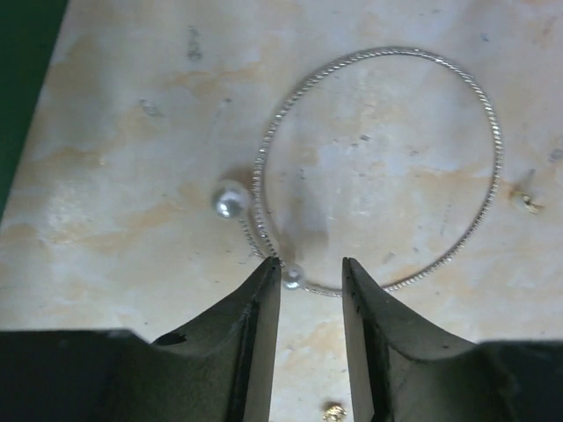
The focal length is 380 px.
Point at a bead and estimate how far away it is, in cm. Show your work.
Position in the image: (231, 197)
Opposite edges: (225, 217), (237, 181)
Span in pixels = sqrt((237 - 225)^2 + (217 - 181)^2) = 38 px
Real span: about 1.5 cm
Depth = focal length * real span / span in pixels = 380 * 1.5 / 38 = 15.0 cm
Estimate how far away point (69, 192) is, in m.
0.135
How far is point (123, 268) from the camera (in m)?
0.152
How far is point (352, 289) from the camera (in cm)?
10.6
